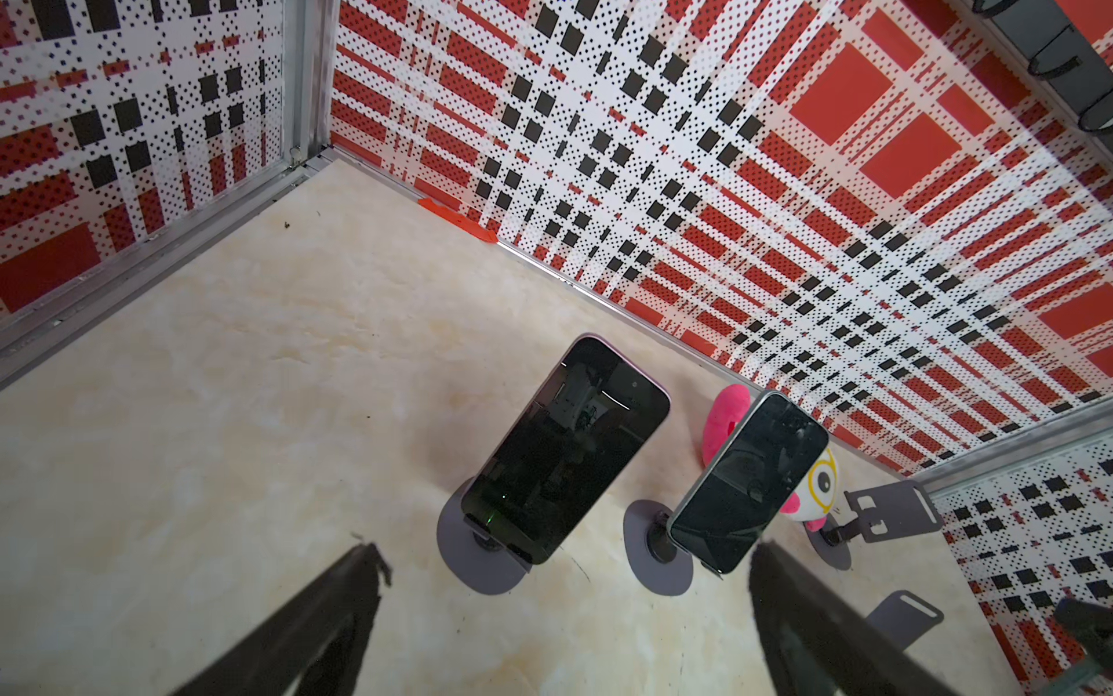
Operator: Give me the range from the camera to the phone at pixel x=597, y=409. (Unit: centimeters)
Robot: 24
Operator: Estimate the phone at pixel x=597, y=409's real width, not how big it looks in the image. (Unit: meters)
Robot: 0.07
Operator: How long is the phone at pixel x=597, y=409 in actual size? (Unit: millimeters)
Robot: 146
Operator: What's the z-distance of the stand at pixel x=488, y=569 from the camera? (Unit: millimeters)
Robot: 304
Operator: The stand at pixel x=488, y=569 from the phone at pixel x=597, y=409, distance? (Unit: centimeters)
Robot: 16
